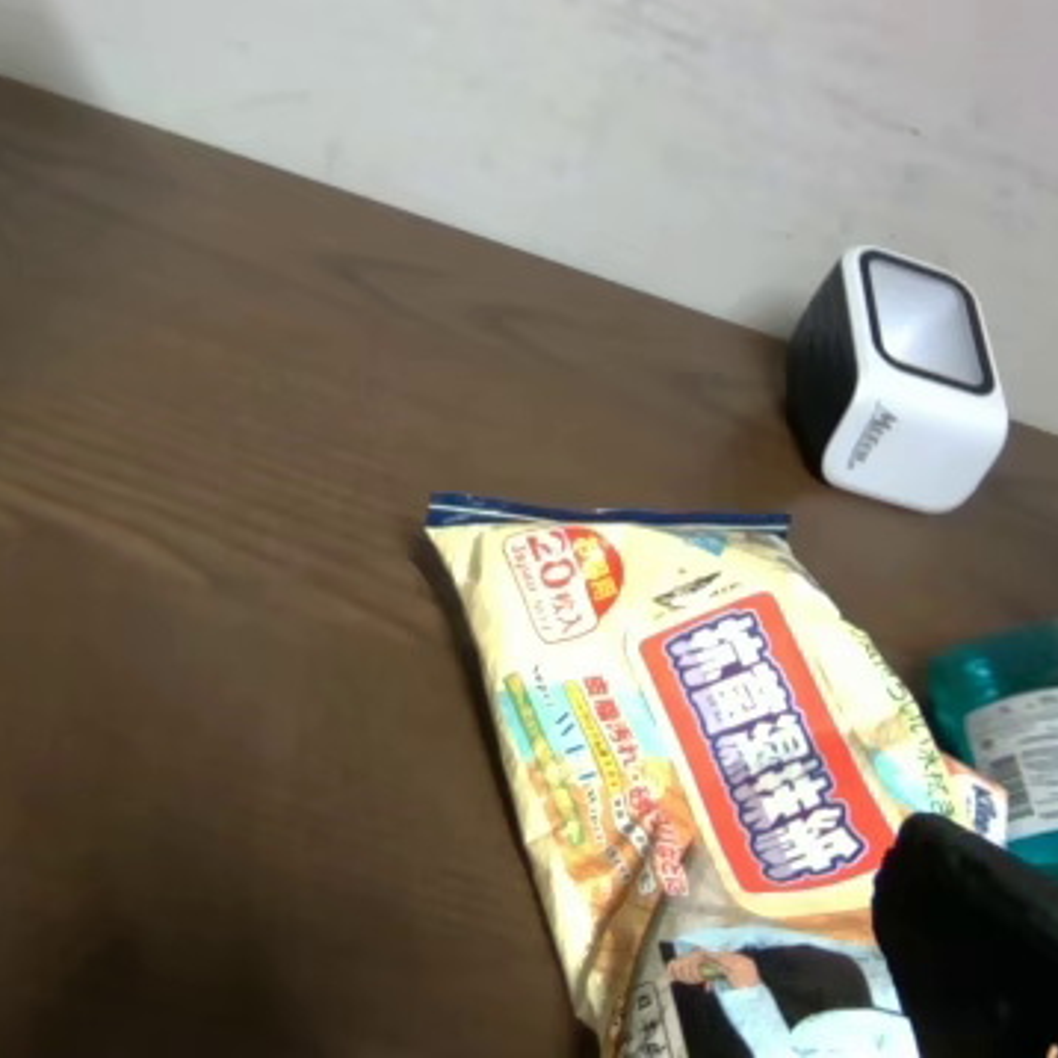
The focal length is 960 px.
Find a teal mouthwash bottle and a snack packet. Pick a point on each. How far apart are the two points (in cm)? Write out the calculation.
Teal mouthwash bottle: at (1047, 687), depth ≈ 32.5 cm
Snack packet: at (719, 758), depth ≈ 26.7 cm
Offset in the image plane ≈ 13.2 cm
Depth offset = 32.5 - 26.7 = 5.8 cm
Distance = √(offset in the image plane² + depth offset²) = √(13.2² + 5.8²) = 14.4 cm
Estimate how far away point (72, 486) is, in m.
0.33
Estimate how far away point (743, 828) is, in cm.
25.7
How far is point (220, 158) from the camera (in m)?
0.56
